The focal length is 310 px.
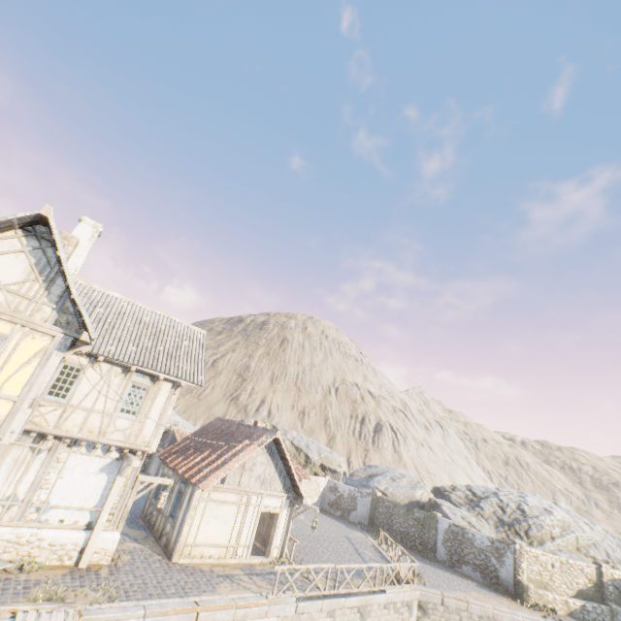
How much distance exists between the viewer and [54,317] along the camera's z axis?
29.9 feet

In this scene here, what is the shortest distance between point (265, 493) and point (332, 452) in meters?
27.0

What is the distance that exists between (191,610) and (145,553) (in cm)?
416

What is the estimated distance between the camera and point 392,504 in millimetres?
29125

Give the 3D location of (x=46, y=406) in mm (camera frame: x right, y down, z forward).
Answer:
(-9387, 3393, 11023)

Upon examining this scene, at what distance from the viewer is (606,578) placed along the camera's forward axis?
21188mm

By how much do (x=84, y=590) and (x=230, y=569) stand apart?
6062 mm

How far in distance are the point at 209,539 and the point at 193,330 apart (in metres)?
9.89

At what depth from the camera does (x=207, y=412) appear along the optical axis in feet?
191

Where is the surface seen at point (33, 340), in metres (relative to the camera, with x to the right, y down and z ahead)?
(-7.84, 0.84, 8.79)

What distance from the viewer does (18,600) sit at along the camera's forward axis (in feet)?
28.5

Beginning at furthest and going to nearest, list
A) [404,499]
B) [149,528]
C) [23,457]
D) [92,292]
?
[404,499]
[149,528]
[92,292]
[23,457]

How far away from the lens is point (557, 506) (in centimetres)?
3369

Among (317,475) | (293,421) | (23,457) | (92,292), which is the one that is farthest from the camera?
(293,421)

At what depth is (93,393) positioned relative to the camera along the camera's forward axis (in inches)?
471

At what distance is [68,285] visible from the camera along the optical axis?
354 inches

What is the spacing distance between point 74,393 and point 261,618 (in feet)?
35.6

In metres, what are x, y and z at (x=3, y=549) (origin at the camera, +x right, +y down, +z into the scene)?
(-10.00, 7.79, 10.11)

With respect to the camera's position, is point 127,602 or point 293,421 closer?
point 127,602

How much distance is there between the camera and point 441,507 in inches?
1127

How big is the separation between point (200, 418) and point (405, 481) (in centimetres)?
3759

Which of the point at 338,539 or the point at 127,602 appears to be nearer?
the point at 127,602

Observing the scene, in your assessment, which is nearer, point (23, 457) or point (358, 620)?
point (23, 457)
